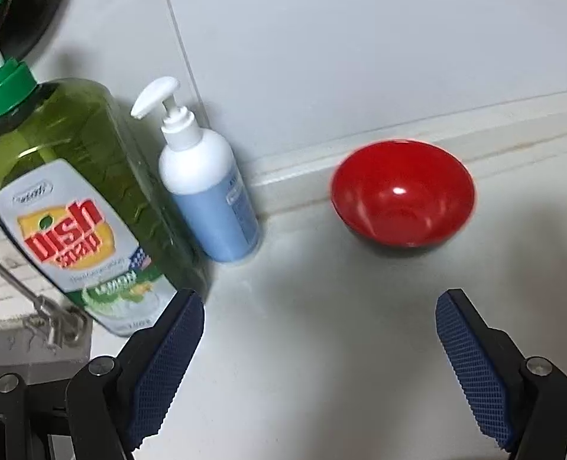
Question: The spot at pixel (x=18, y=153) — depth? Use a full sentence.
Answer: The distance from the camera to the spot at pixel (x=18, y=153) is 165 mm.

Question: I want to know how far the spot at pixel (x=313, y=58) is from the spot at pixel (x=18, y=153). Use a full sentence.
Answer: A straight line from the spot at pixel (x=313, y=58) to the spot at pixel (x=18, y=153) would be 224 mm long.

Question: the depth at the spot at pixel (x=269, y=371)? Use a full sentence.
Answer: The range from the camera to the spot at pixel (x=269, y=371) is 272 mm.

Question: Report the point-to-point distance between the spot at pixel (x=290, y=52) and the spot at pixel (x=269, y=371). Use a full sentence.
Answer: The spot at pixel (x=269, y=371) lies at a distance from the spot at pixel (x=290, y=52) of about 250 mm.

